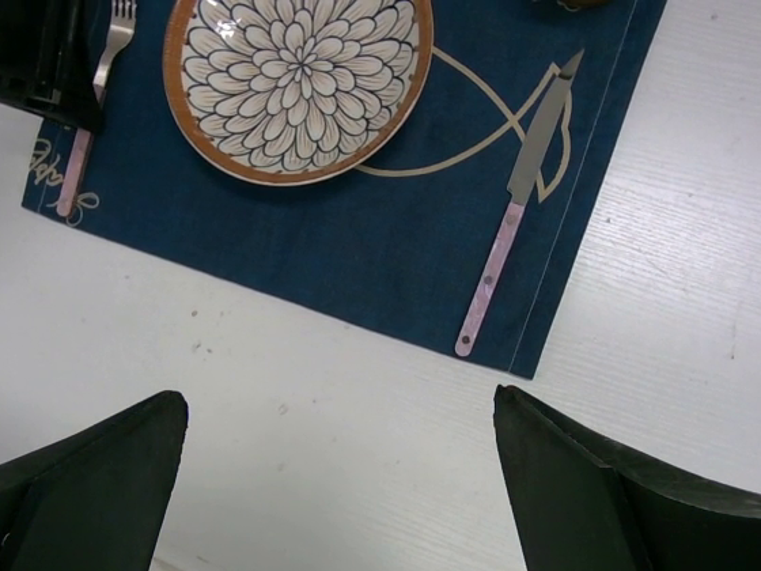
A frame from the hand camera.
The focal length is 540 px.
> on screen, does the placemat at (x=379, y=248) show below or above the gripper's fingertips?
above
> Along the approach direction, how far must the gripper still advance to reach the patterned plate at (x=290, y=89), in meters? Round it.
around 0.33 meters
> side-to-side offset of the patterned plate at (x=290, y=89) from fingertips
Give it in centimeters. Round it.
5 centimeters to the left
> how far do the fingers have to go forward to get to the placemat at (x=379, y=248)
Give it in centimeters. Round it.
around 23 centimeters
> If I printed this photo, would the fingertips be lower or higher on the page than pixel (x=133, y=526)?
higher
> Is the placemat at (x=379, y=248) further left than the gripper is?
no
